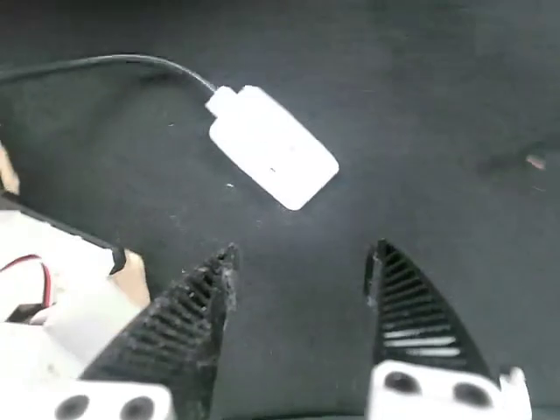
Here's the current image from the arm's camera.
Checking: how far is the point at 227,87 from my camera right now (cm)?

17.2 cm.

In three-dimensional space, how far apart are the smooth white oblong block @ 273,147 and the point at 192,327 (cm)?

10.5 cm.

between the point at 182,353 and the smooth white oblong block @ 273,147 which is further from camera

The smooth white oblong block @ 273,147.

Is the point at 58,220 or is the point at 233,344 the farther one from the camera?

The point at 233,344.

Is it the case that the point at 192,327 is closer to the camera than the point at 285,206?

Yes.

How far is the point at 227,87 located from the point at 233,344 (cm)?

14.4 cm.

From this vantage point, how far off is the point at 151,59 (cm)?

16.6 cm.

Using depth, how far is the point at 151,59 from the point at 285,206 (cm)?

8.9 cm.

